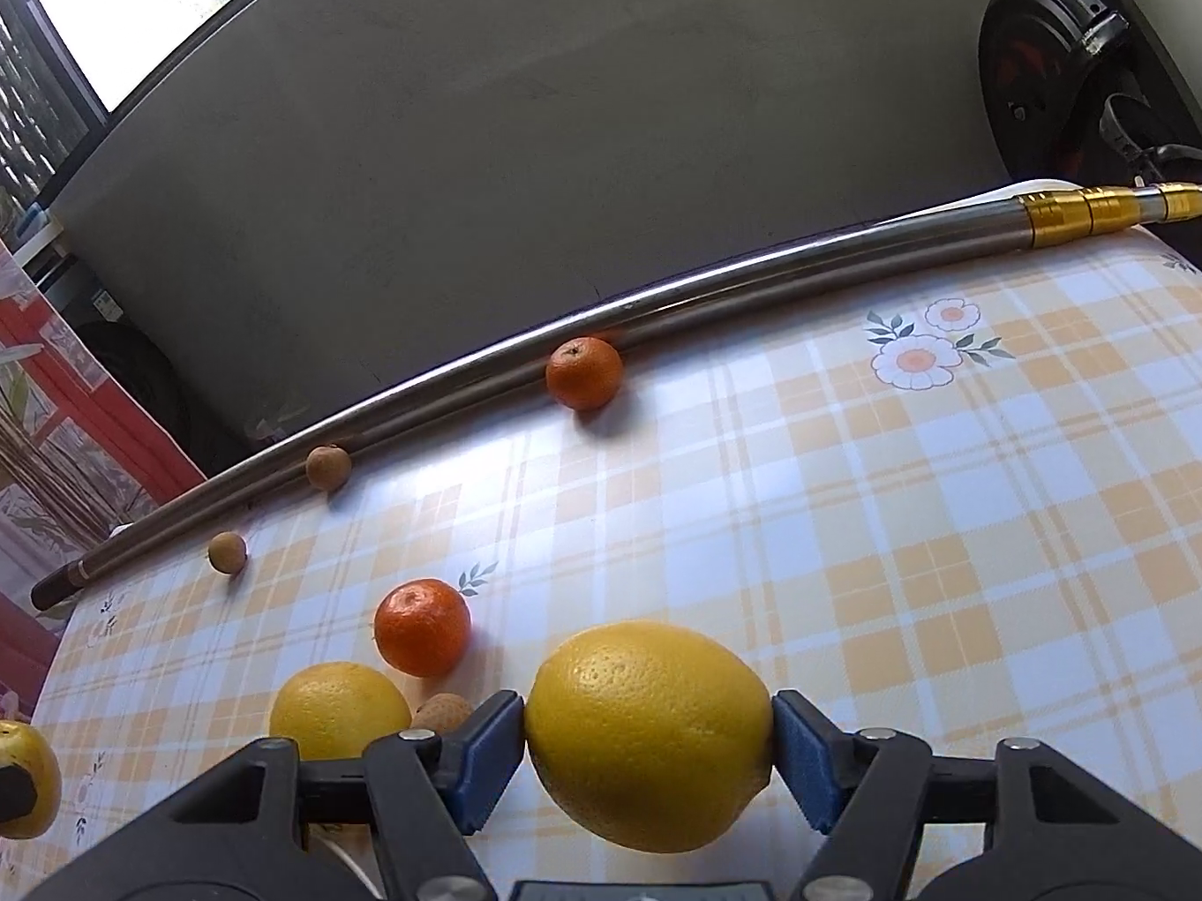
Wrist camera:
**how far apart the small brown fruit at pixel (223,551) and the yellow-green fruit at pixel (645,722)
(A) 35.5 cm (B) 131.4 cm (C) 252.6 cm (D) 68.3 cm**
(A) 35.5 cm

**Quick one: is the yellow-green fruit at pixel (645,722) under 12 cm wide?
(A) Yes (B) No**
(A) Yes

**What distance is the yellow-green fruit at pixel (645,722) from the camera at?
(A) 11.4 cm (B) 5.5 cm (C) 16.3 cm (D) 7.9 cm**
(A) 11.4 cm

